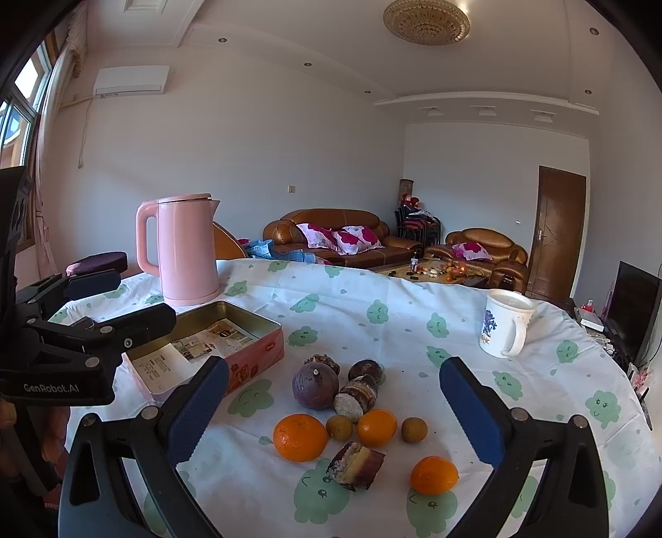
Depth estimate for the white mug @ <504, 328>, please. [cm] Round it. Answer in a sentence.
The white mug @ <504, 328> is at a depth of 34 cm.

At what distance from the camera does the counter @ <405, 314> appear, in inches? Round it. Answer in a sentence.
Measured from the camera, the counter @ <405, 314> is 19 in away.

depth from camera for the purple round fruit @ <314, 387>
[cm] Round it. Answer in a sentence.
The distance between the lens and the purple round fruit @ <314, 387> is 24 cm.

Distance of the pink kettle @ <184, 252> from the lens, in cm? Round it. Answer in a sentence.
The pink kettle @ <184, 252> lies at roughly 45 cm from the camera.

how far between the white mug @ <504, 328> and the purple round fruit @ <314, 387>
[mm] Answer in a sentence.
A straight line from the white mug @ <504, 328> to the purple round fruit @ <314, 387> would be 308 mm long.

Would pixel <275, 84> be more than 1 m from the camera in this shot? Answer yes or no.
yes

